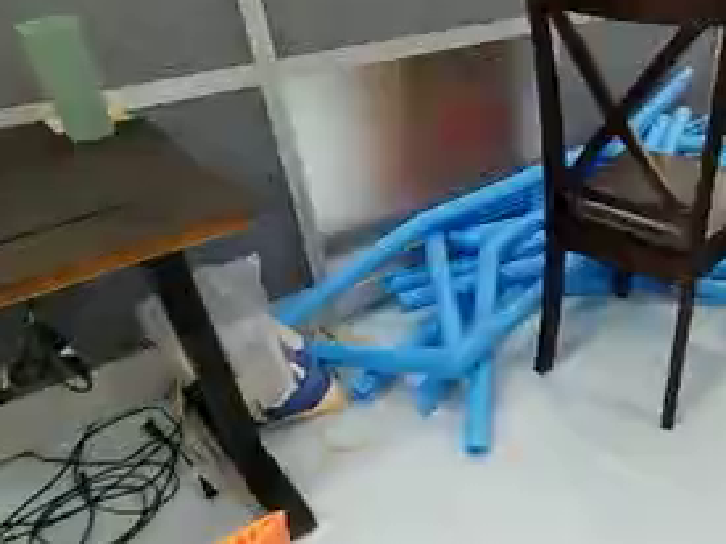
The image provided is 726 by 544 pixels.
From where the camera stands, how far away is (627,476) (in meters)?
1.190

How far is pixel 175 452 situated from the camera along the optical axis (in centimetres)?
150.5

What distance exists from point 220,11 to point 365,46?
0.332m

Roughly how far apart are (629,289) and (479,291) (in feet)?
1.673

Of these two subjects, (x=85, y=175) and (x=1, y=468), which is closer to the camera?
(x=85, y=175)

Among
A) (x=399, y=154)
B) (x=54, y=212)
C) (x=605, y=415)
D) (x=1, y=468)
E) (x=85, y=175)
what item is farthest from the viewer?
(x=399, y=154)

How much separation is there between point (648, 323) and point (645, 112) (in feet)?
2.460

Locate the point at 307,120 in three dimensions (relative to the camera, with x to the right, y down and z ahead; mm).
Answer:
(-111, -346, 1690)

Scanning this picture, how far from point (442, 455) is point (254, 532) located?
48.79 inches

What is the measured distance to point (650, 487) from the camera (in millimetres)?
1153

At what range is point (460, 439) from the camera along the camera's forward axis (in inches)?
54.34

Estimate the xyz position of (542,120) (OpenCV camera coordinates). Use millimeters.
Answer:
(347, -296, 1259)

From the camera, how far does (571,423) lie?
135.4 centimetres

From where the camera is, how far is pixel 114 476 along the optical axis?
4.840ft

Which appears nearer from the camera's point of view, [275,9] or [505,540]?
[505,540]

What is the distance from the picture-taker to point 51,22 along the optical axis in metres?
1.331

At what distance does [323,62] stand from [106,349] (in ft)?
2.681

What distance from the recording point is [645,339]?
5.200 ft

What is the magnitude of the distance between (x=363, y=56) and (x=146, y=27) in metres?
0.466

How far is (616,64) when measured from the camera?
6.431ft

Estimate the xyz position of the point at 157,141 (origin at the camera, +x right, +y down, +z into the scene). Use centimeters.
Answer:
(-32.7, -20.6, 127.1)

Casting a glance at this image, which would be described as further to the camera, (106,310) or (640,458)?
(106,310)

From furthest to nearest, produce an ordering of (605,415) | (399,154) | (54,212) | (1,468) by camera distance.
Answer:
(399,154), (1,468), (605,415), (54,212)
